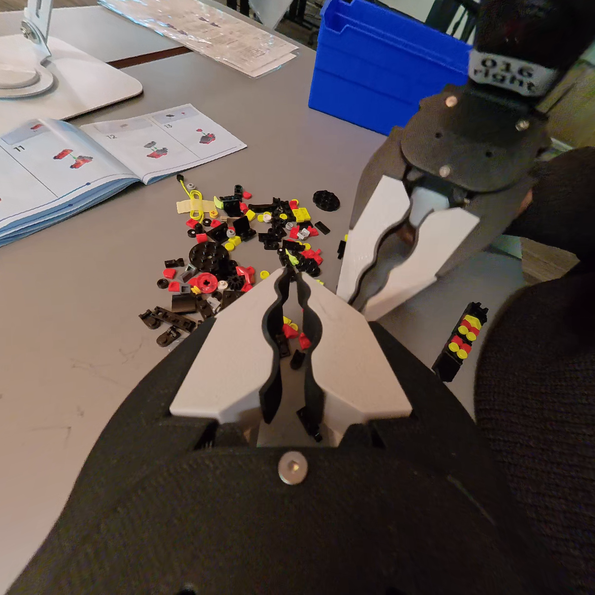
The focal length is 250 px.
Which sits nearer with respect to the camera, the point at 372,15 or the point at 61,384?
the point at 61,384

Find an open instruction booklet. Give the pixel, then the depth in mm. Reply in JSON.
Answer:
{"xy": [112, 151], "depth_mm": 246}

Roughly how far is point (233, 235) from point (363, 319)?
0.542ft

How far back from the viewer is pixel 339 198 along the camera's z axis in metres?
0.299

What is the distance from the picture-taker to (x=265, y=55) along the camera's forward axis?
0.467 meters

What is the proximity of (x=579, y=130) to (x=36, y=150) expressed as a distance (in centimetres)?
480.4

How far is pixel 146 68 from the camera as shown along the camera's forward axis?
13.62 inches

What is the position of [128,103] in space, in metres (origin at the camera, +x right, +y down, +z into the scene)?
(-0.201, -0.232, 0.298)

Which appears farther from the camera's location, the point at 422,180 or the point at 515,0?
the point at 422,180

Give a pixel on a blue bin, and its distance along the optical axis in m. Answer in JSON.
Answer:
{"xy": [380, 71], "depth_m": 0.344}

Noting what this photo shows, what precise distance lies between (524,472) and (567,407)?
0.050 m

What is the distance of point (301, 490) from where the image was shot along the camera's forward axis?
0.047m

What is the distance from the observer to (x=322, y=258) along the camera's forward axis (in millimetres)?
242

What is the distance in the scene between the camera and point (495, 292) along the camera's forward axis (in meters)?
0.276

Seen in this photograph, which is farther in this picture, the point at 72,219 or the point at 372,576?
the point at 72,219

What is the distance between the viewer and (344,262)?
0.171 m

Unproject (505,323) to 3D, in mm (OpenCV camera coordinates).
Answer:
(197, 25, 236)

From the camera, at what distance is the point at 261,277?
0.213 meters

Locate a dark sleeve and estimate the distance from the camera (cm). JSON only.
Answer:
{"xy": [540, 402], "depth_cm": 17.0}

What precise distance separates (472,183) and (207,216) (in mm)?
208
